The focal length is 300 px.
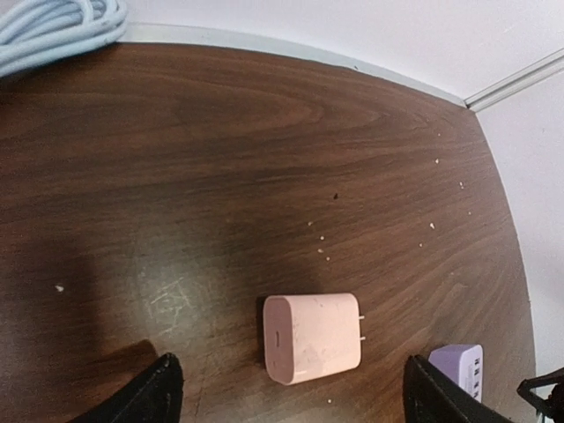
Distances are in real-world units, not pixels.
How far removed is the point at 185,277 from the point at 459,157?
365mm

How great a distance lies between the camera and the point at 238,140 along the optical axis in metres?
0.166

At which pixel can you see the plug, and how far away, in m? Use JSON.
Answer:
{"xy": [313, 337], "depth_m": 0.127}

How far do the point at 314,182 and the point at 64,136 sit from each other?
5.80 inches

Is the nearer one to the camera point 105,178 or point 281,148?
point 105,178

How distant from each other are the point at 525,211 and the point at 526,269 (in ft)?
0.362

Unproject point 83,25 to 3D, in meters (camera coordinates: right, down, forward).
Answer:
(-0.111, -0.105, 0.109)

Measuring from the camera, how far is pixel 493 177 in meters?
0.423

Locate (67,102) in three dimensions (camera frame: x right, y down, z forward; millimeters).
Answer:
(-114, -60, 114)

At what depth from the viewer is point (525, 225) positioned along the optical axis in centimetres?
44.0

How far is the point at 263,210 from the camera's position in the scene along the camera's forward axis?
0.163m

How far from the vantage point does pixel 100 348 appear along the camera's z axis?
0.331 ft

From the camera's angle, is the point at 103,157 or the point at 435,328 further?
the point at 435,328

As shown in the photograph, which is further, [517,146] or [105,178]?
[517,146]

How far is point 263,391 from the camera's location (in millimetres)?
135

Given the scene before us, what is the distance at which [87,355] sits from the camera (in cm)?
9.7

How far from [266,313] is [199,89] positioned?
0.432 ft

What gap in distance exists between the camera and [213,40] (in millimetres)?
182

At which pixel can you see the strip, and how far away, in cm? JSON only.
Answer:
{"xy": [458, 366], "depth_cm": 18.7}
